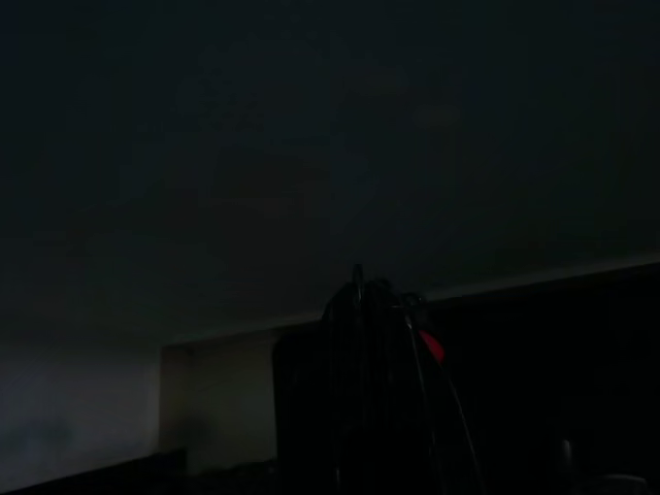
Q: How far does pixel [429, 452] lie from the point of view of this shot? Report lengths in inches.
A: Maybe 2.5 inches.
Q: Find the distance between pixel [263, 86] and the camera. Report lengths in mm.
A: It's about 173 millimetres away.
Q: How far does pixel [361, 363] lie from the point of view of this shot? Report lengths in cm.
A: The camera is 7.6 centimetres from pixel [361, 363].
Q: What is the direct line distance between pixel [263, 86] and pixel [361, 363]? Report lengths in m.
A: Just about 0.137 metres.
